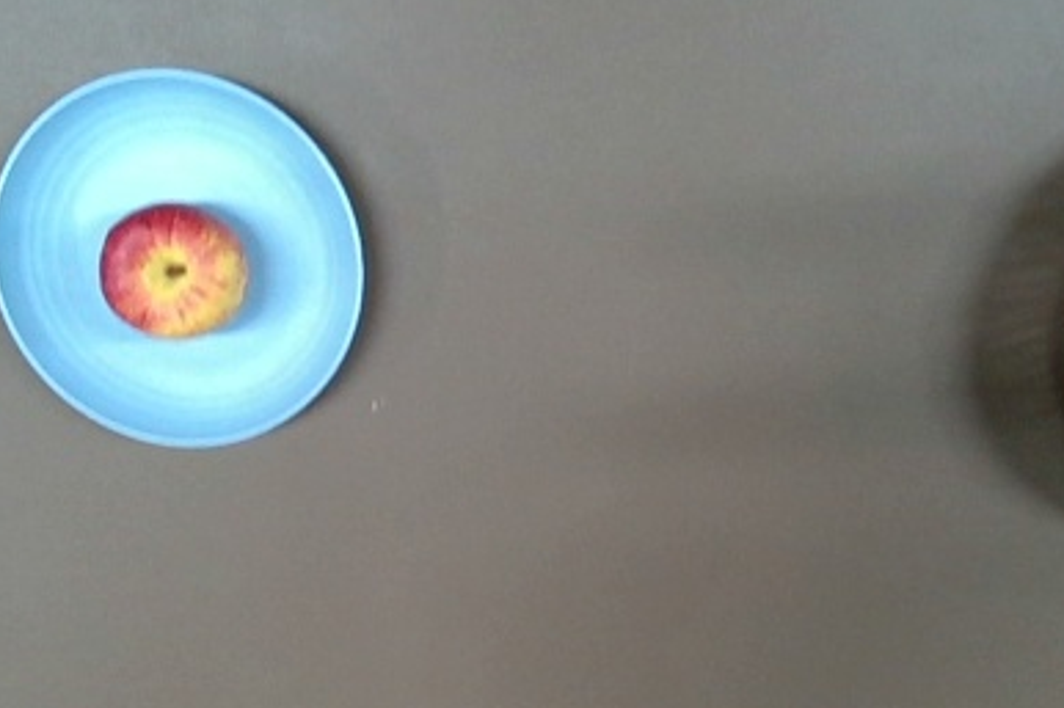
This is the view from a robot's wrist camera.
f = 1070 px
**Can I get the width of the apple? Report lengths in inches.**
2.8

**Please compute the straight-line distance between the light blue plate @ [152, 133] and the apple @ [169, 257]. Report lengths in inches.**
3.4

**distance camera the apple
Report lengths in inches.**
20.7

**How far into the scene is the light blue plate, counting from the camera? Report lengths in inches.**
22.2

